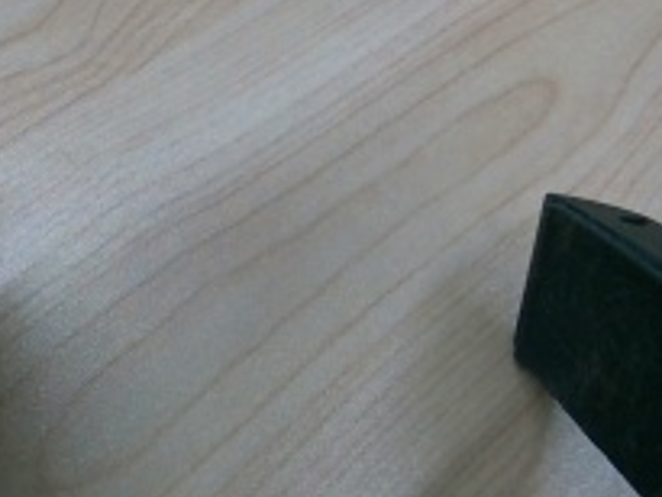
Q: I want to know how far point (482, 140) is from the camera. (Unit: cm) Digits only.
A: 12.3
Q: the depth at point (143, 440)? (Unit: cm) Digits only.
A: 9.2
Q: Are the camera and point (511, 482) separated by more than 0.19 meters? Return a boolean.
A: False
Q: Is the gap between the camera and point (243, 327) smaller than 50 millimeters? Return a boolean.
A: False
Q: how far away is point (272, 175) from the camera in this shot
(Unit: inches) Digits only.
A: 4.5
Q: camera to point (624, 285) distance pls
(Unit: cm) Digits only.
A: 7.8
